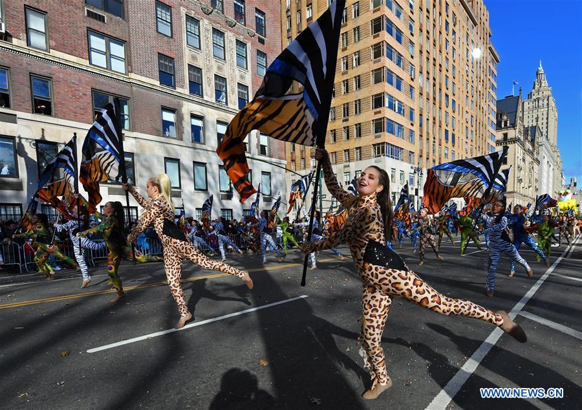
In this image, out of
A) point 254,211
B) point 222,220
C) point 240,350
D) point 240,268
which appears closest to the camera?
point 240,350

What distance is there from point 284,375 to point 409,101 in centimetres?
4181

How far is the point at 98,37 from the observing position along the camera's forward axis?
19.1 m

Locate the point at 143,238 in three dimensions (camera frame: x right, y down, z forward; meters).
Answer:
(-6.82, 1.54, 14.12)

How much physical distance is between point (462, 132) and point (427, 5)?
2242cm

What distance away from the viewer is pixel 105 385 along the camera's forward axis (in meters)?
3.34

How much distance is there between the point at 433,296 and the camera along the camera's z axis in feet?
9.31

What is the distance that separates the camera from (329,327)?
4.89m

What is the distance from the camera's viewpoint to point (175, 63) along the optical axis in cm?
2269

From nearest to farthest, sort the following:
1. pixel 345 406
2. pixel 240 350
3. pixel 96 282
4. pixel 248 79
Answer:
pixel 345 406
pixel 240 350
pixel 96 282
pixel 248 79

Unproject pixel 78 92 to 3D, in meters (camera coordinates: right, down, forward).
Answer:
(-12.68, -6.70, 18.17)

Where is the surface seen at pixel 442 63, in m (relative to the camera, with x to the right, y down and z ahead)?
(23.64, -22.13, 47.47)

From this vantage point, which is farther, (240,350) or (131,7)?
(131,7)

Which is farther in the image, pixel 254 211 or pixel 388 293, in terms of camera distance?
pixel 254 211

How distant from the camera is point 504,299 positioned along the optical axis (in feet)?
21.0

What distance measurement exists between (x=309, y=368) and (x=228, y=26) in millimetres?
28384

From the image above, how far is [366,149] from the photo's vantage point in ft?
120

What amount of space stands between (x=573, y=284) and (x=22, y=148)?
23775mm

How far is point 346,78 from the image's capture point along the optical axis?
38.4 meters

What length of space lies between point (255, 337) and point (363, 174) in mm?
2983

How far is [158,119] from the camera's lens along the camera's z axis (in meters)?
21.5

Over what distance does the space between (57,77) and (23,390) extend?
19933 mm

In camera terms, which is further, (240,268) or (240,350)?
(240,268)
